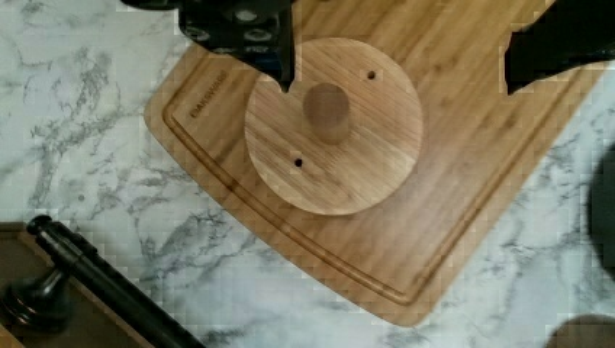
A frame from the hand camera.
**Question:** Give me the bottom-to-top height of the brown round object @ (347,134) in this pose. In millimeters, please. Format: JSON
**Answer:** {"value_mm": 111}

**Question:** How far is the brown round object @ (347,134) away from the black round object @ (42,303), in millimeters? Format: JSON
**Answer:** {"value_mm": 247}

